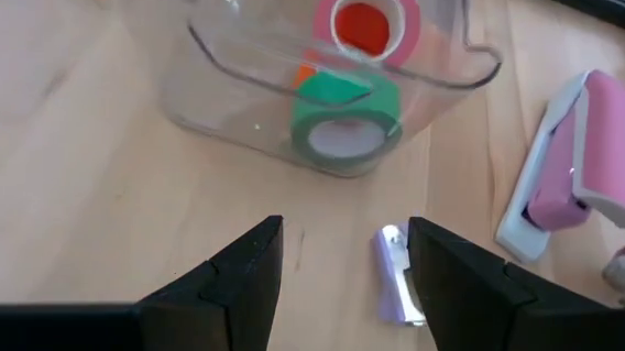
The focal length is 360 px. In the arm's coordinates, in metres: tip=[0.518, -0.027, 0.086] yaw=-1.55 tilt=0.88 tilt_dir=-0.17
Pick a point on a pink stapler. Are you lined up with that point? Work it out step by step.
Pink stapler: pixel (587, 168)
Spot straight below the gripper: (295, 288)
Gap right in the image ≈ 0.148 m
Gap up in the image ≈ 0.058 m
Image right, in the arm's axes = (cos(yaw), sin(yaw)) = (cos(-1.55), sin(-1.55)) = (0.021, -1.000)
Image up, in the arm's axes = (-sin(yaw), cos(yaw)) = (1.000, 0.021)
Move = gap right × image right + gap up × image up = 0.148 × (0.021, -1.000) + 0.058 × (1.000, 0.021) = (0.061, -0.147) m
Target = tip + move = (0.518, -0.027) + (0.061, -0.147) = (0.579, -0.174) m
Distance to move = √(0.061² + (-0.147)²) = 0.159 m
Lined up (within 0.02 m)? 0.159 ≥ 0.02, so no
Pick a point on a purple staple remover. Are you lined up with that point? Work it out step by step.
Purple staple remover: pixel (398, 310)
Spot straight below the gripper: (295, 288)
Gap right in the image ≈ 0.054 m
Gap up in the image ≈ -0.011 m
Image right, in the arm's axes = (cos(yaw), sin(yaw)) = (cos(-1.55), sin(-1.55)) = (0.021, -1.000)
Image up, in the arm's axes = (-sin(yaw), cos(yaw)) = (1.000, 0.021)
Move = gap right × image right + gap up × image up = 0.054 × (0.021, -1.000) + (-0.011) × (1.000, 0.021) = (-0.010, -0.054) m
Target = tip + move = (0.518, -0.027) + (-0.010, -0.054) = (0.508, -0.081) m
Distance to move = √((-0.010)² + (-0.054)²) = 0.055 m
Lined up (within 0.02 m)? 0.055 ≥ 0.02, so no
